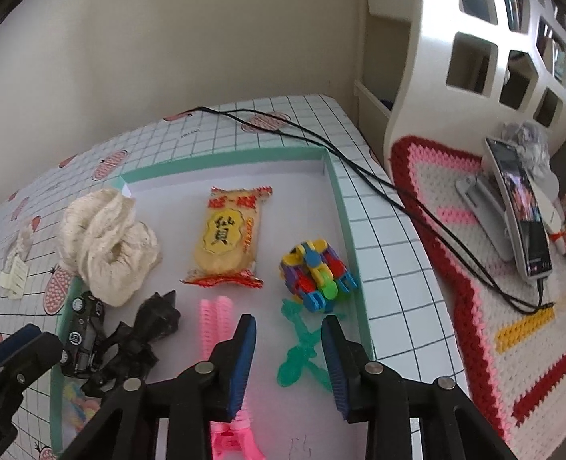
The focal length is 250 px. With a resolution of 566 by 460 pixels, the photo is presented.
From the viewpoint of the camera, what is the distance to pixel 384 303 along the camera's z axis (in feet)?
0.531

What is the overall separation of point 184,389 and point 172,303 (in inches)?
3.92

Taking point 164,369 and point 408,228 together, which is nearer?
point 164,369

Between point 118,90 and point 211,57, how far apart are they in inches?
8.46

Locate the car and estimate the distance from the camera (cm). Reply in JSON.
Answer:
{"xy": [82, 331], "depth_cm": 12.6}

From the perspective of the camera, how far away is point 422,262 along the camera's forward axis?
181mm

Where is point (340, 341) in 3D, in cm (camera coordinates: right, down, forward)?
(2.3, 4.3, 8.8)

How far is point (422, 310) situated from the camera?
15.5 centimetres

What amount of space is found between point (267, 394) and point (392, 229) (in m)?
0.167

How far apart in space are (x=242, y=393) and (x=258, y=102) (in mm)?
412

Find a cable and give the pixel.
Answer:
(362,173)

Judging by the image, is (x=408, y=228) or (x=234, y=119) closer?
(x=408, y=228)

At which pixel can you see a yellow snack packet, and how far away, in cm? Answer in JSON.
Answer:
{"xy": [230, 239], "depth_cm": 16.8}

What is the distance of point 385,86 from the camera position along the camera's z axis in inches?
16.77

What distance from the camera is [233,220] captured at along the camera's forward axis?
179mm

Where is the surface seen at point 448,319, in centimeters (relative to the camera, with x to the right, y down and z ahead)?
(12.7, 6.5, 14.8)

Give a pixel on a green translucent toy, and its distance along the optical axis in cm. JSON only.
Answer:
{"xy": [302, 351], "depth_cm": 14.2}

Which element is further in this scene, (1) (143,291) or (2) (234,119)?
(2) (234,119)

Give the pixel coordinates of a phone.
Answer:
(522, 215)

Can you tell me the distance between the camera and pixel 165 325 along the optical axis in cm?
13.8

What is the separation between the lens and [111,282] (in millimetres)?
153

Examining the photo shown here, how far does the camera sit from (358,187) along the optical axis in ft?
0.777

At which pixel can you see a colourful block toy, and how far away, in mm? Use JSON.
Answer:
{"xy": [316, 271], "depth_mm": 138}
